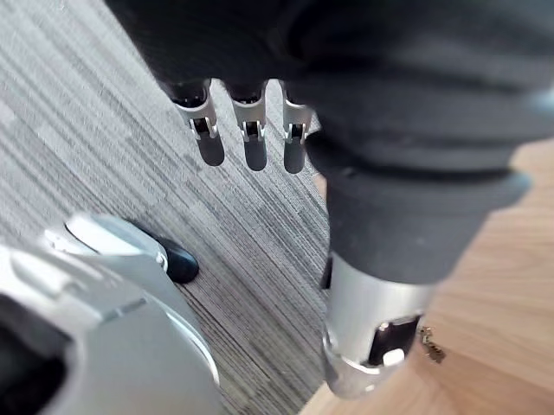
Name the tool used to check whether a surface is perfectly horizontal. A spirit level
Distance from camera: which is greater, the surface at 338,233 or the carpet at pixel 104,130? the carpet at pixel 104,130
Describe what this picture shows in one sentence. A close-up view past a robot hand's black and silver fingers shows a streaky grey floor, a light wooden surface on the right, and blurry white and silver robot parts at the lower left.
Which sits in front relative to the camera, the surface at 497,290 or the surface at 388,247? the surface at 388,247
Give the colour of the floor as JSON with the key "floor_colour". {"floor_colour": "grey"}
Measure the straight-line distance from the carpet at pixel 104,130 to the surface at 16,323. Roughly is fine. 50 centimetres
